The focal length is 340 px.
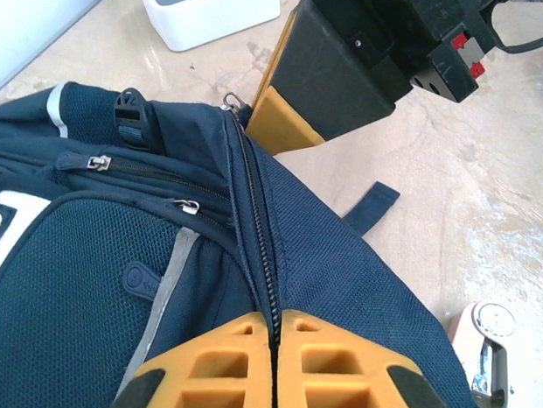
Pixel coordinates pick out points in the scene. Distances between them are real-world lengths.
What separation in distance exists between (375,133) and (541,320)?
205 millimetres

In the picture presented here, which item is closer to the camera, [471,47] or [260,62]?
[471,47]

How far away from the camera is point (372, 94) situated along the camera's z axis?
14.0 cm

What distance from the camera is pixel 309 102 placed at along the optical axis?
14.6cm

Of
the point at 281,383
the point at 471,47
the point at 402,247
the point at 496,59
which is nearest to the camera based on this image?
the point at 281,383

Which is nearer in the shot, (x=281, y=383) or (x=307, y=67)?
(x=281, y=383)

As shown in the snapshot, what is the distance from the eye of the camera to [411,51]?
0.122m

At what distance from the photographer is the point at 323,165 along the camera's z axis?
12.93 inches

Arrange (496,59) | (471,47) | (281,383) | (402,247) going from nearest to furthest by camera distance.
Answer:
(281,383) → (471,47) → (402,247) → (496,59)

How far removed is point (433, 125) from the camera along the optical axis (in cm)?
34.7

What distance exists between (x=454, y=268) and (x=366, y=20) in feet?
0.672

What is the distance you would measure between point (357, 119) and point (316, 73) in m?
0.027

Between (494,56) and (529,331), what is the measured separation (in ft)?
1.074

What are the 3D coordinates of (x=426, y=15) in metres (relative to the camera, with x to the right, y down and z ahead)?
(0.049, -0.060, 0.108)

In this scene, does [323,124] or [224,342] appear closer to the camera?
[224,342]

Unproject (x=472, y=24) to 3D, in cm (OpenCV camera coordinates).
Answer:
(6.7, -6.0, 11.3)

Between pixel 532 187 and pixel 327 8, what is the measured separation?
10.68 inches

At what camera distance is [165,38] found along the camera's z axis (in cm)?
46.9

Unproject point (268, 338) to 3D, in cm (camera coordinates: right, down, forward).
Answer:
(-0.1, 3.0, 7.5)

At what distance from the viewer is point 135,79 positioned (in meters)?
0.444

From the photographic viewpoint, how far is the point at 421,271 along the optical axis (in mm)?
259

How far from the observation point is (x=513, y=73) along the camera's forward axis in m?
0.383

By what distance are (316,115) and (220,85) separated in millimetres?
303
